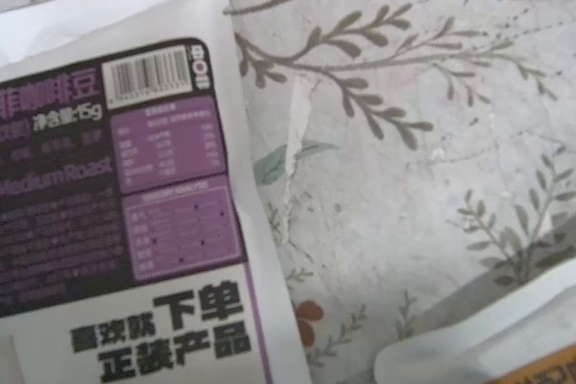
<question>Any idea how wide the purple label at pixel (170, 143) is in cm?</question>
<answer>2.5 centimetres</answer>
